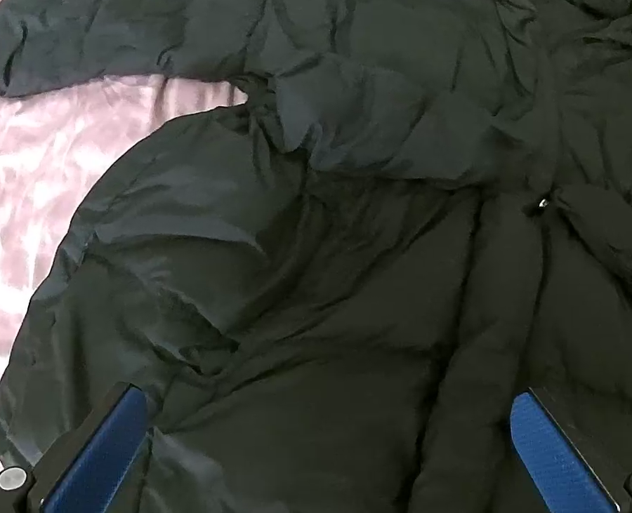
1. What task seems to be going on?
A robot or hand-held gripper seems to be handling or folding a jacket that is laid out flat.
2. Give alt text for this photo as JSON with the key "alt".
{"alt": "A dark puffer jacket spread over shiny pink fabric, with two blue-padded gripper fingers at the lower edges"}
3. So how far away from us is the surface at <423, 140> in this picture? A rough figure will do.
The depth at the surface at <423, 140> is 29cm.
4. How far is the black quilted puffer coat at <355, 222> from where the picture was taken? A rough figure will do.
Along the camera's viewing axis, the black quilted puffer coat at <355, 222> is 31cm out.
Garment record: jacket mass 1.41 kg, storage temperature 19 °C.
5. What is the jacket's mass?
The jacket's mass is 1.41 kg.
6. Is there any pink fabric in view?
Yes, at the left.
